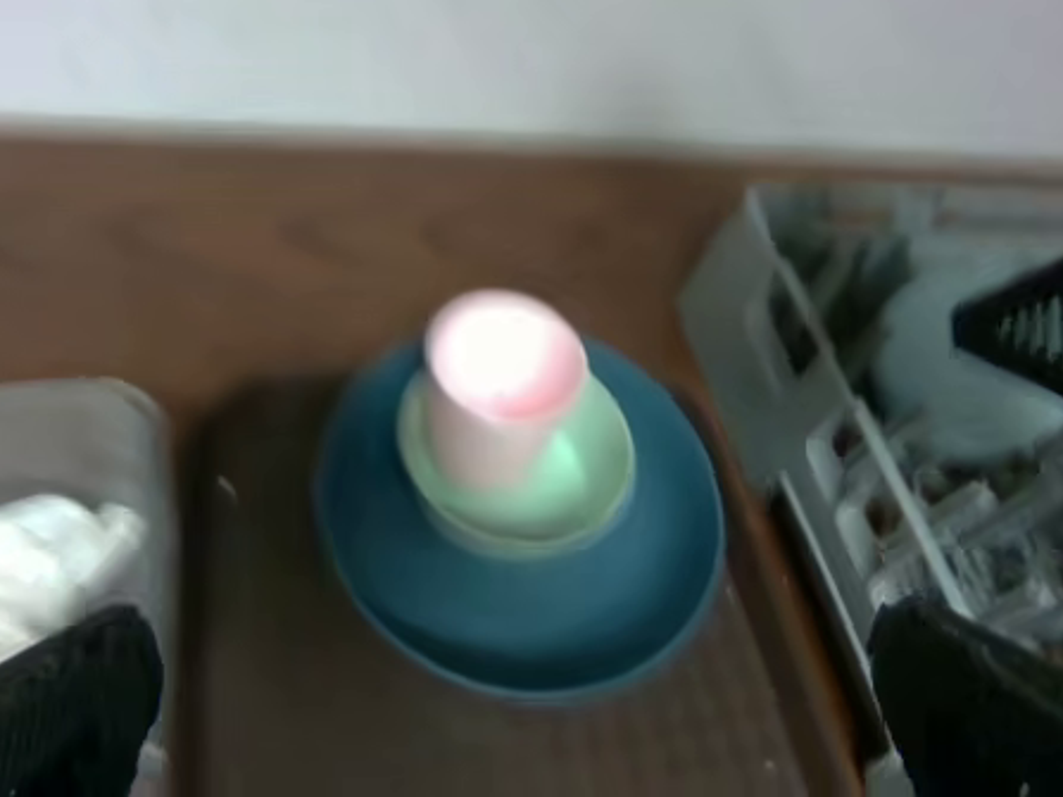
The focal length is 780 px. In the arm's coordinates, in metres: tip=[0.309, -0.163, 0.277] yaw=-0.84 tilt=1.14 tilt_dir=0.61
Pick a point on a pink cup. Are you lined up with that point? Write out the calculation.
Pink cup: at (507, 358)
Spot straight below the gripper: below the picture
Gap right in the picture ≈ 0.052 m
Gap up in the picture ≈ 0.209 m
Picture right, in the arm's axes = (cos(yaw), sin(yaw)) = (cos(-0.84), sin(-0.84)) = (0.667, -0.745)
Picture up, in the arm's axes = (-sin(yaw), cos(yaw)) = (0.745, 0.667)
Move = gap right × picture right + gap up × picture up = 0.052 × (0.667, -0.745) + 0.209 × (0.745, 0.667) = (0.190, 0.101) m
Goal = tip + move = (0.309, -0.163) + (0.190, 0.101) = (0.499, -0.062) m
Length of the move = √(0.190² + 0.101²) = 0.215 m
Lined up (within 0.02 m)? 0.215 ≥ 0.02, so no
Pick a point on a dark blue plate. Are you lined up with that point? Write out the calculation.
Dark blue plate: at (543, 629)
Spot straight below the gripper: below the picture
Gap right in the picture ≈ 0.090 m
Gap up in the picture ≈ 0.103 m
Picture right, in the arm's axes = (cos(yaw), sin(yaw)) = (cos(-0.84), sin(-0.84)) = (0.667, -0.745)
Picture up, in the arm's axes = (-sin(yaw), cos(yaw)) = (0.745, 0.667)
Move = gap right × picture right + gap up × picture up = 0.090 × (0.667, -0.745) + 0.103 × (0.745, 0.667) = (0.137, 0.002) m
Goal = tip + move = (0.309, -0.163) + (0.137, 0.002) = (0.446, -0.161) m
Length of the move = √(0.137² + 0.002²) = 0.137 m
Lined up (within 0.02 m)? 0.137 ≥ 0.02, so no
